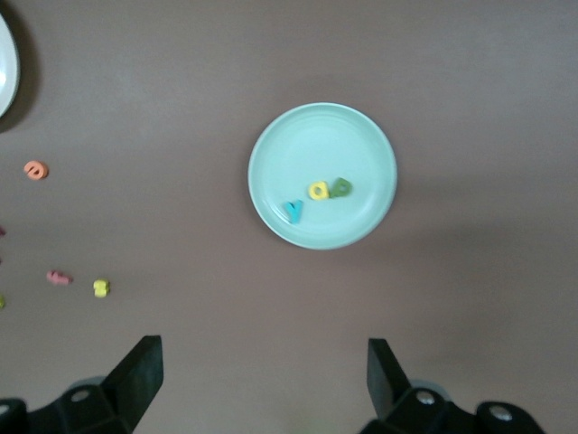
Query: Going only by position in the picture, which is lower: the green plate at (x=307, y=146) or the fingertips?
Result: the fingertips
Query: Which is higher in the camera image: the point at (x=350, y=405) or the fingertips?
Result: the fingertips
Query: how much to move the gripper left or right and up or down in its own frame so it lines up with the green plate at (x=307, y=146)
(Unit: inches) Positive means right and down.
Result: [1.4, -4.8]
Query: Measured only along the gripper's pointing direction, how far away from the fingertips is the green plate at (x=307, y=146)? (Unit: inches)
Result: 13.2
